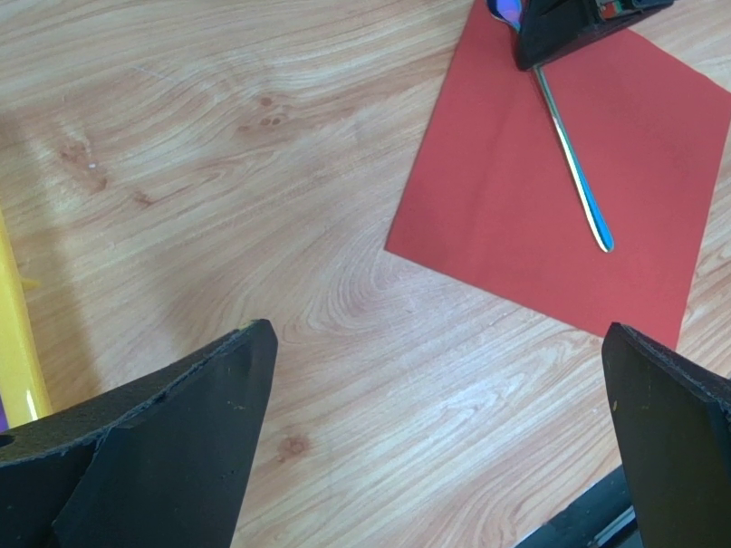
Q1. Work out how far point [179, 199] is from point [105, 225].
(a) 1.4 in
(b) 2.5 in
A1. a

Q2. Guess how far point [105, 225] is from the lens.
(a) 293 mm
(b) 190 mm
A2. a

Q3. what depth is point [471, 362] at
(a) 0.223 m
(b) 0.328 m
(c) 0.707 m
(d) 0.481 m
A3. b

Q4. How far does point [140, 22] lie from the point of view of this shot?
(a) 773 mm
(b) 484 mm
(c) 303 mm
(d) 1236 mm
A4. c

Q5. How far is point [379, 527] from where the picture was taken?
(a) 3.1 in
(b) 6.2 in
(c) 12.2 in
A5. c

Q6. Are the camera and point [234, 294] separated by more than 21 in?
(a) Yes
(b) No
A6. b

